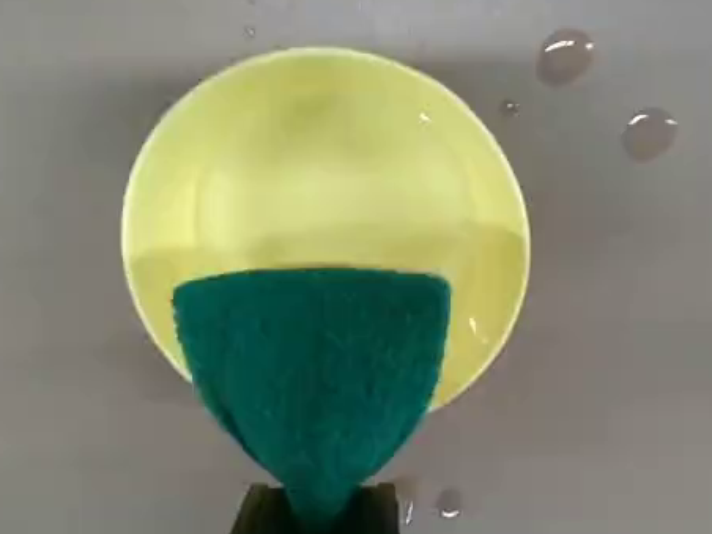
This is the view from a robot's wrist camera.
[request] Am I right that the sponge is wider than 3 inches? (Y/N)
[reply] N
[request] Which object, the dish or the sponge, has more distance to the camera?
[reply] The dish
